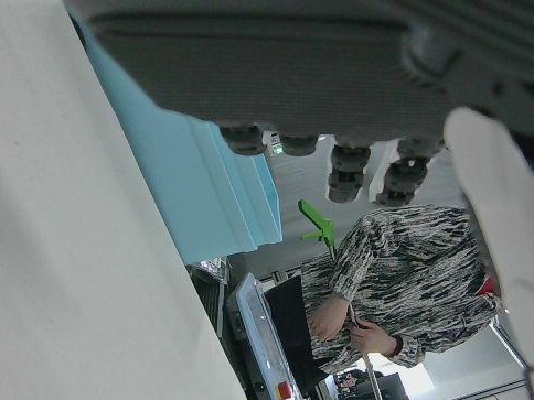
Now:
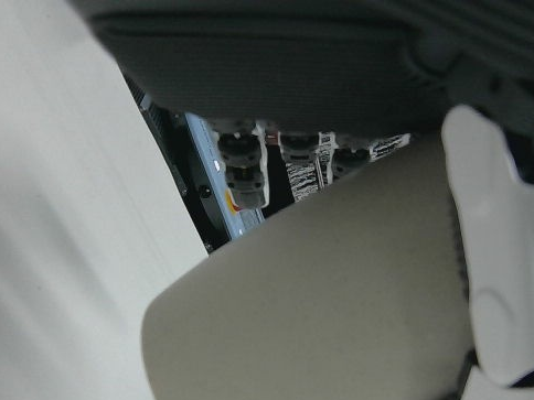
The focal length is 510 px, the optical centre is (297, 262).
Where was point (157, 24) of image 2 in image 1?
on the gripper
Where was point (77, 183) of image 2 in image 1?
out of view
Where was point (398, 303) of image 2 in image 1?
out of view
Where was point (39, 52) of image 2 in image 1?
[189, 370]
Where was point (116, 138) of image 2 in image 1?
[221, 397]
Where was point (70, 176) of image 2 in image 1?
out of view
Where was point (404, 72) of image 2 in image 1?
on the gripper
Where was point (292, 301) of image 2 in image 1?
out of view
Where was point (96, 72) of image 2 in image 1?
[208, 351]
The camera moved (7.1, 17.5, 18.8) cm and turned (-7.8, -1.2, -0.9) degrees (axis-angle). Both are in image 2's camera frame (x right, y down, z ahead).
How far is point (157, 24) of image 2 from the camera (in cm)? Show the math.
Match in image 1: it moves with the camera, so can't triangulate
Estimated depth ≈ 7.5 cm
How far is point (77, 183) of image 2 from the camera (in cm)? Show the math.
Match in image 1: out of view, so can't triangulate
Estimated depth ≈ 33.6 cm
